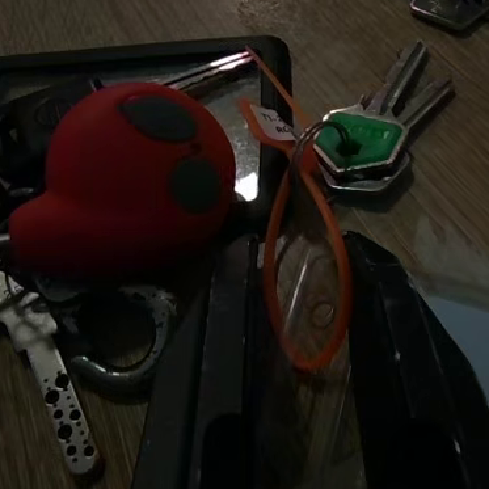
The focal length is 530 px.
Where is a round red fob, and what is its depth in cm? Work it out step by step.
Location: (123, 180)
Opposite edges: (74, 280), (189, 97)
Size in pixels = √((189 - 74)² + (280 - 97)²) = 216 px
Real size ≈ 4.5 cm
Distance = focal length × real size / size in pixels = 530 × 4.5 / 216 = 11.0 cm
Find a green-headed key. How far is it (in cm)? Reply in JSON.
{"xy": [363, 140], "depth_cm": 13.3}
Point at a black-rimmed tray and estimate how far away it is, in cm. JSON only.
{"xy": [104, 68], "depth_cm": 16.5}
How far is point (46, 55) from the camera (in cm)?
16.8
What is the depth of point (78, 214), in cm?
10.3
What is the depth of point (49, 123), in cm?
12.4
